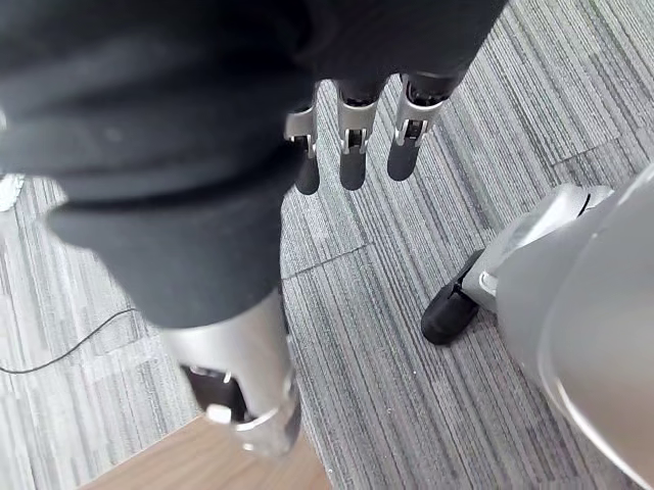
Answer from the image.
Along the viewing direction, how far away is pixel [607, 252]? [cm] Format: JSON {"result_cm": 10.6}
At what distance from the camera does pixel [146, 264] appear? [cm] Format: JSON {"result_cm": 7.0}
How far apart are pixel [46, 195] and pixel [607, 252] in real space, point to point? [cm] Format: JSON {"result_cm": 124.5}
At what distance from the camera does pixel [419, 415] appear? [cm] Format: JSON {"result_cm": 56.7}
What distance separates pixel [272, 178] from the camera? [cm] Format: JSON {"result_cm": 5.9}
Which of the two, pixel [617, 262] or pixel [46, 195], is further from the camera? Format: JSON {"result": "pixel [46, 195]"}
